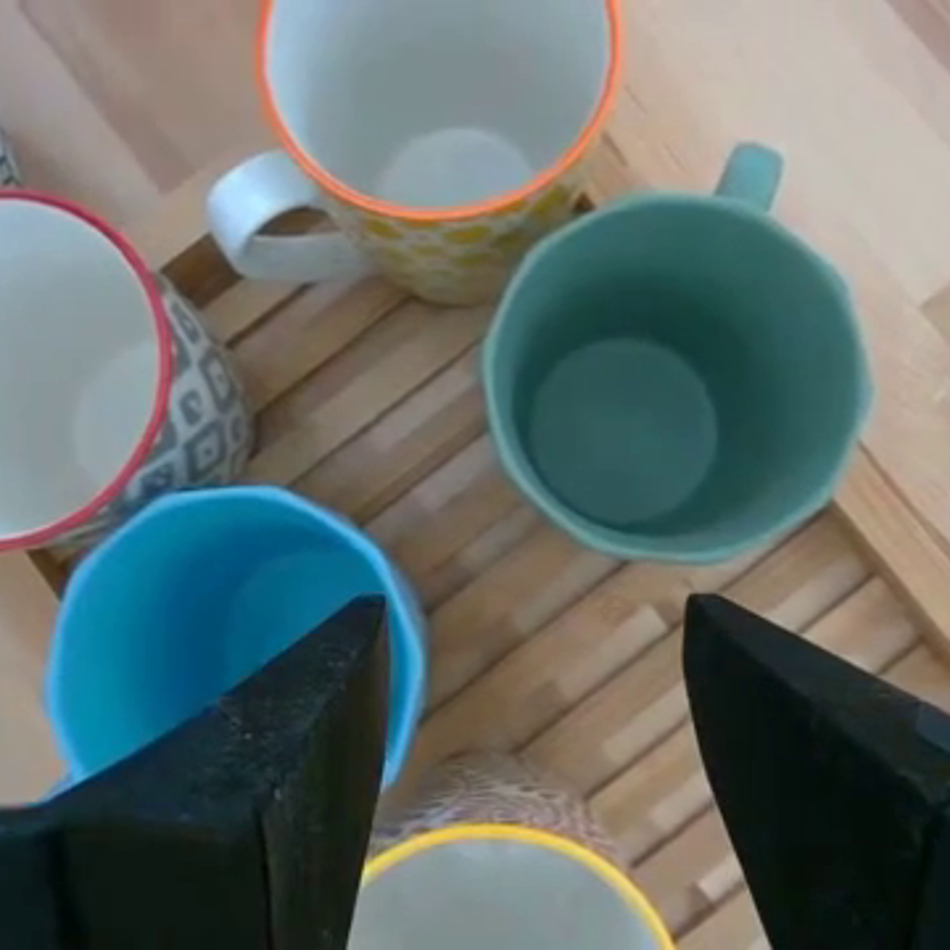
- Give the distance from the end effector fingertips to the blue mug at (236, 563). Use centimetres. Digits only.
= 18.4
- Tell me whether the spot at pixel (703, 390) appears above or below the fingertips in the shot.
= Above.
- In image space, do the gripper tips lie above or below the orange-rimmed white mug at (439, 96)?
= Below.
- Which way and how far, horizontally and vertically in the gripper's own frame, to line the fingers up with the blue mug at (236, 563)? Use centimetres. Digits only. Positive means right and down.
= -8.4, 6.4
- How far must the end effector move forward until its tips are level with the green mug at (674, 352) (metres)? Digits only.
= 0.189
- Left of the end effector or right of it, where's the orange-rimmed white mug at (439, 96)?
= left
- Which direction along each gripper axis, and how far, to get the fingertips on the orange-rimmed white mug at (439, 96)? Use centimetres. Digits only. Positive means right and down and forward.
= -2.0, -7.5, 20.0
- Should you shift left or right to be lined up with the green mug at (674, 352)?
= right
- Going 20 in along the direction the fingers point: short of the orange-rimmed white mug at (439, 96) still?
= No.
